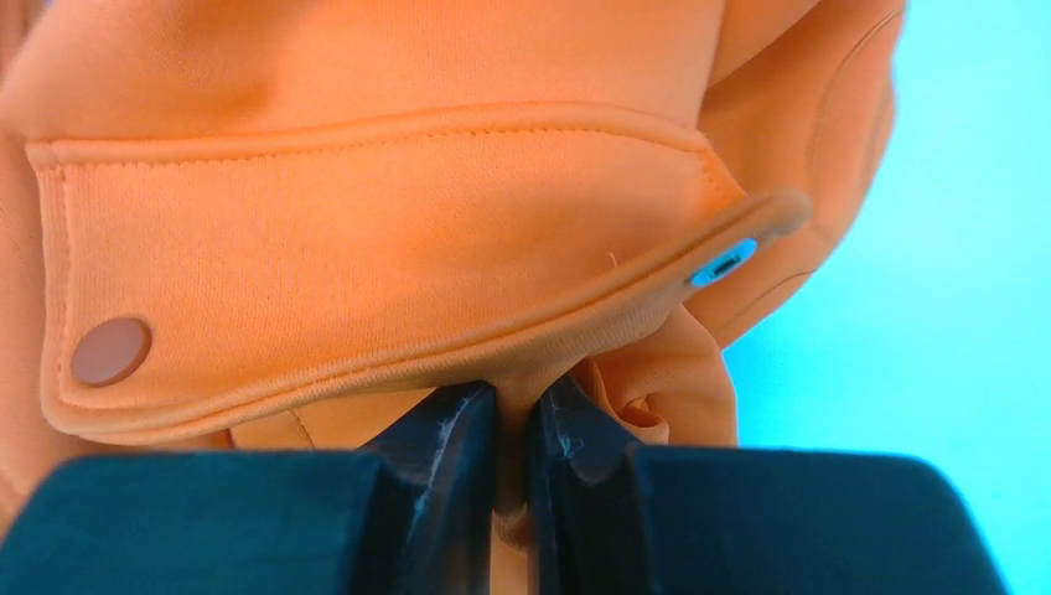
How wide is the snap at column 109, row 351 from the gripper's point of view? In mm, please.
17mm
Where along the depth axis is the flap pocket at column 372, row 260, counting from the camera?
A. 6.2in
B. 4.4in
B
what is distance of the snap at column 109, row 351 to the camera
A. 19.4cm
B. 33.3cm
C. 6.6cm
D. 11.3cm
D
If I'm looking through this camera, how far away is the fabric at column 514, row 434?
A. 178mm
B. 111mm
B
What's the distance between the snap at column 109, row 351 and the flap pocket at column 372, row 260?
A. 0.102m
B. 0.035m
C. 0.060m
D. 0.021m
C
